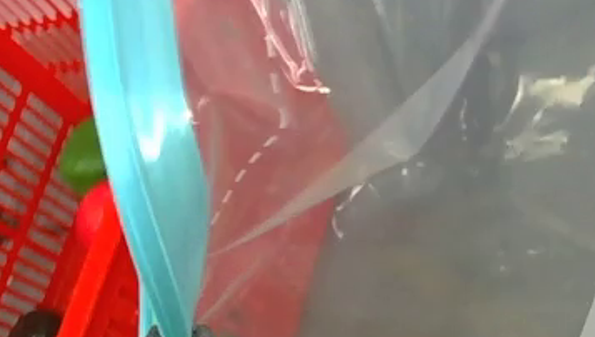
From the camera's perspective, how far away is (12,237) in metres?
0.596

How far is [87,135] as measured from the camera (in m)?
0.613

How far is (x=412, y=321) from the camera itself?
18.87 inches

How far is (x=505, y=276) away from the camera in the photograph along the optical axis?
468 millimetres

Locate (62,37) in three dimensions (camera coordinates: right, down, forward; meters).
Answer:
(-0.186, -0.103, 0.564)

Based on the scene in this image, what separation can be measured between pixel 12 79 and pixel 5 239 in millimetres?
138

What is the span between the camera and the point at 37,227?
0.618m

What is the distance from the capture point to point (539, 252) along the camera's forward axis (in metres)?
0.468

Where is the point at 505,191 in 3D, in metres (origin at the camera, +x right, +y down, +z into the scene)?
(0.134, 0.016, 0.498)

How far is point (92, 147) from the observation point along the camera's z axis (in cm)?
60.4

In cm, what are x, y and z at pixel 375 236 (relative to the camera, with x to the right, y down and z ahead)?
(5.4, 4.9, 52.4)

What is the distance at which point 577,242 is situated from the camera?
1.514 ft

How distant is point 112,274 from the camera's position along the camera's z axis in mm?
303

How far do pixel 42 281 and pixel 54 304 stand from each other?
0.078 ft

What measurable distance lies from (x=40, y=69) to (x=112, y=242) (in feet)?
1.154
